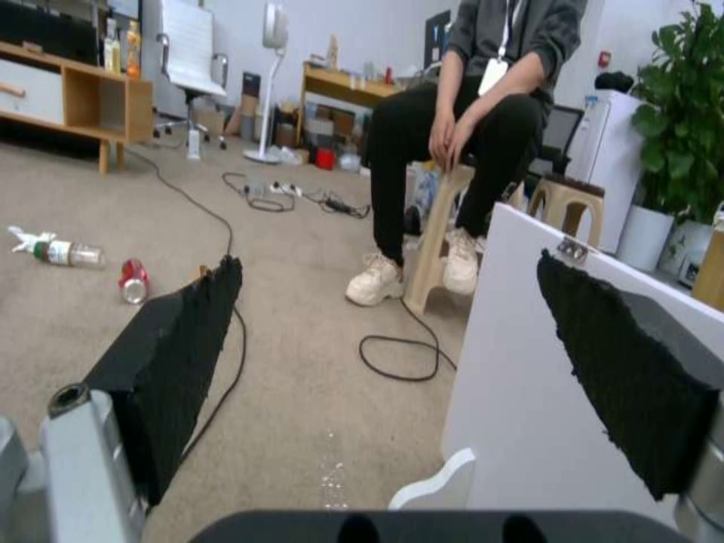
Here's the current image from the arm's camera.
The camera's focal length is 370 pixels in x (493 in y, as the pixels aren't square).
[INFO] the point at (397,293) range from camera: 1.39 metres
[INFO] camera proximity the point at (641,151) vs the point at (374,57): the point at (641,151)
[INFO] sensor-to-point at (308,248) distance: 1.66 metres
[INFO] farther from lens, the point at (311,445) or the point at (673,82): the point at (673,82)
[INFO] the point at (346,296) camera distance: 1.31 metres
[INFO] the point at (673,82)–the point at (308,248) distance: 3.08 metres
